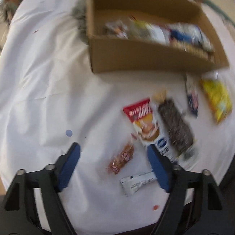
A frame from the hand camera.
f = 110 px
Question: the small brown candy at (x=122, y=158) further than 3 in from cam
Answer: yep

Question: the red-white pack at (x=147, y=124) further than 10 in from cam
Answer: nope

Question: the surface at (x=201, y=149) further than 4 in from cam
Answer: yep

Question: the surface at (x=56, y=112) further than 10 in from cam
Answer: nope

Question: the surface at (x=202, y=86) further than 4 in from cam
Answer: yep

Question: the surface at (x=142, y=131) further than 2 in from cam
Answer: yep

